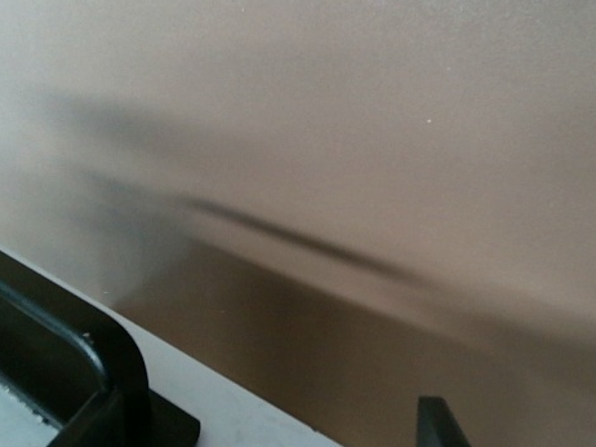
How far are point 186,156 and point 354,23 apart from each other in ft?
0.458

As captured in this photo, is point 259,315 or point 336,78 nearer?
point 336,78

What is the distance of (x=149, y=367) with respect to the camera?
0.605 ft

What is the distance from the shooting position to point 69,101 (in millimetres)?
370

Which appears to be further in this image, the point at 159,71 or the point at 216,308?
the point at 216,308

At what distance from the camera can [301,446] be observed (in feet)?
0.514

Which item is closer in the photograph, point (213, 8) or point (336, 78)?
point (336, 78)

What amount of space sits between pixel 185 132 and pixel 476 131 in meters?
0.176

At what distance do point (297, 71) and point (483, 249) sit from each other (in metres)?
0.121

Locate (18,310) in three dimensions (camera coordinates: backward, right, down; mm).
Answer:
(-204, -114, 35)

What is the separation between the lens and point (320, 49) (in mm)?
233

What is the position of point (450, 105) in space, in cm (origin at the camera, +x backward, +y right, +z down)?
(-20.6, 6.4, -4.9)

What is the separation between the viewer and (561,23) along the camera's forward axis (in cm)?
17.4

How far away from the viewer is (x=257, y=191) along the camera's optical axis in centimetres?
28.5

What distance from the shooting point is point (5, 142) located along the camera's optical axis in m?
0.450

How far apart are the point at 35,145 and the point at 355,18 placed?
0.317 m

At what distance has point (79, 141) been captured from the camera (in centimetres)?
37.8

